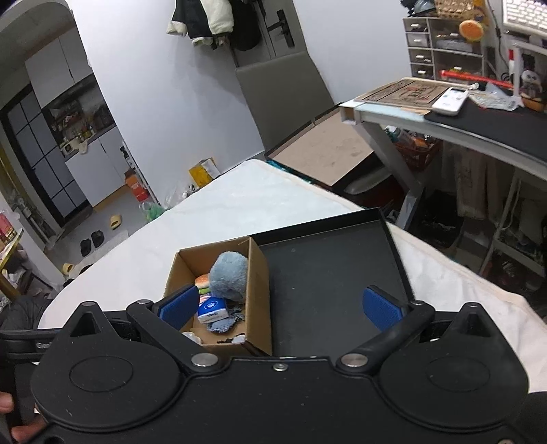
[request] Does pixel column 298, row 17 appear closer to the camera than pixel column 205, row 139 in this picture?
[reply] yes
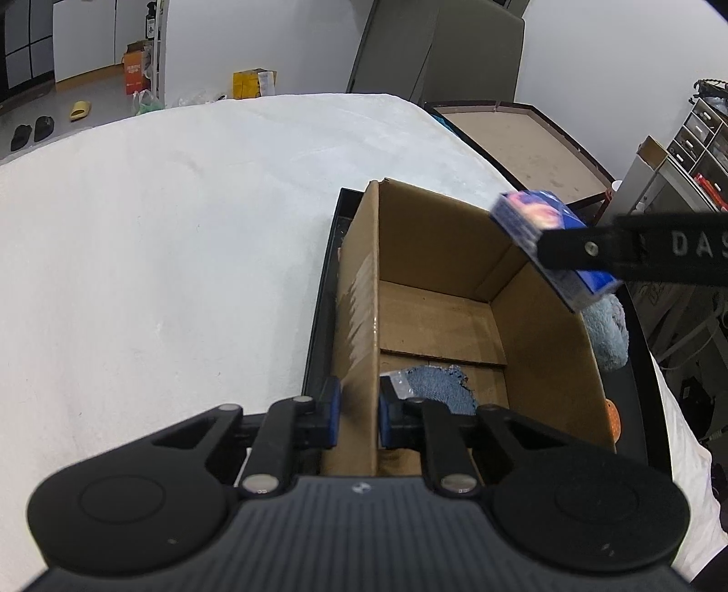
[request] Does pixel column 549, row 47 appear closer to the camera than pixel column 208, row 305 in this picture?
[reply] no
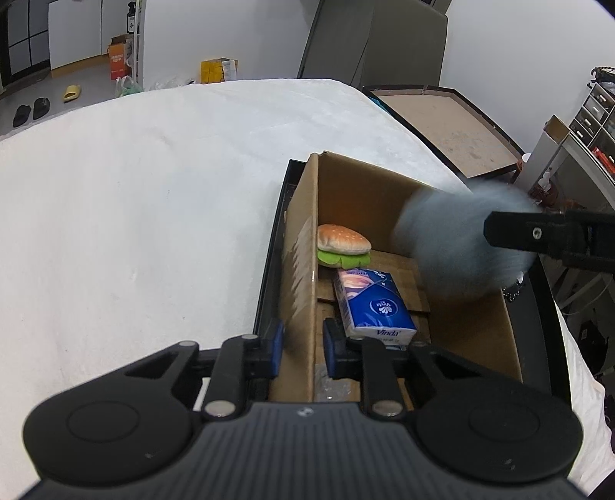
[request] Does pixel column 186, row 55 appear closer to the camera than pixel column 395, row 339 in this picture?
[reply] no
